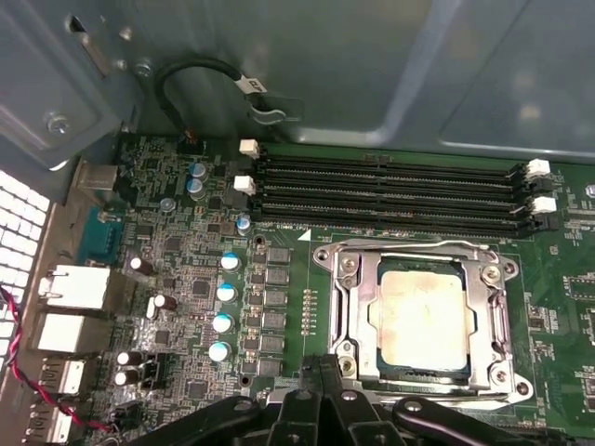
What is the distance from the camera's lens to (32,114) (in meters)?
0.12

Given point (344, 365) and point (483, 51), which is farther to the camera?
point (344, 365)

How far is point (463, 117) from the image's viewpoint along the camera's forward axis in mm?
176

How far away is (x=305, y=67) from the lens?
6.09 inches

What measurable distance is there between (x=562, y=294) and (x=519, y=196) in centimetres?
5.3

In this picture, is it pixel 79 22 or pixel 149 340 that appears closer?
pixel 79 22

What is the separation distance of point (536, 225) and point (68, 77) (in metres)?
0.21

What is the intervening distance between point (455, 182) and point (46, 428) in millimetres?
218

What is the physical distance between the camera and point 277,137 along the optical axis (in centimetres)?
20.2

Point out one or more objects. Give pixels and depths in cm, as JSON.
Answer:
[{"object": "motherboard", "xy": [177, 279], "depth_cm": 18.0}]

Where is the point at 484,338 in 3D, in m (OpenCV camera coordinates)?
(0.086, 0.051, 0.167)

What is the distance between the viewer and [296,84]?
165 millimetres

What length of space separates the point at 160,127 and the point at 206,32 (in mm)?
71

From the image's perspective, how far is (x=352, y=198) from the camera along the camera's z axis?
193 mm

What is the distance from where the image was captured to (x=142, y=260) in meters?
0.17

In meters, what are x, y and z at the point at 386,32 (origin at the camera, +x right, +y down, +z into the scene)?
(0.034, -0.072, 0.135)

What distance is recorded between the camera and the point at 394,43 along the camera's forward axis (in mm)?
139

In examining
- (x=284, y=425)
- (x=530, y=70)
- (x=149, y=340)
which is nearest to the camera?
(x=284, y=425)
